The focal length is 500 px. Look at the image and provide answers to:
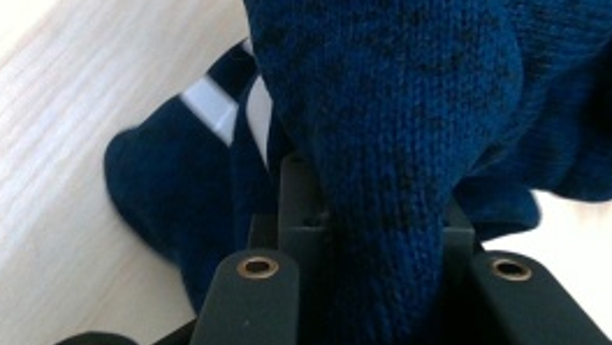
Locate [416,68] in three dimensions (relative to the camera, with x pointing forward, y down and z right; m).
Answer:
(0.079, -0.017, 0.017)

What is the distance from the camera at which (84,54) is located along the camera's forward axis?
0.624 ft

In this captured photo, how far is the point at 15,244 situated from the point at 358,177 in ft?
0.435

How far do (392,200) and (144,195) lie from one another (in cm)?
11.5

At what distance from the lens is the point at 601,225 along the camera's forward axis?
9.98 inches

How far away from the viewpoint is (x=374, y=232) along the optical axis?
76mm

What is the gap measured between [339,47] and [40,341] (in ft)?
0.438

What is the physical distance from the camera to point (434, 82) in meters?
0.078

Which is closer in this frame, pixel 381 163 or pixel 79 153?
pixel 381 163

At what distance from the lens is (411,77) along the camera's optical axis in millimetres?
79

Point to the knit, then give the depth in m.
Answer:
(420,77), 0.079 m

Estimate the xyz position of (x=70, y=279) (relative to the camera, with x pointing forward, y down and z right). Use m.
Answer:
(0.163, 0.034, -0.076)

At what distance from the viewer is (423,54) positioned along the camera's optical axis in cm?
7.9

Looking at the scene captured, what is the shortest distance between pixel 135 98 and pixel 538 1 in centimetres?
14.3

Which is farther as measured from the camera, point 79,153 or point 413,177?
point 79,153

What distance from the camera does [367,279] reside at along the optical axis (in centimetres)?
7.5

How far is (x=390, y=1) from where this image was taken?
82 millimetres

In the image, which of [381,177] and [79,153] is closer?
[381,177]
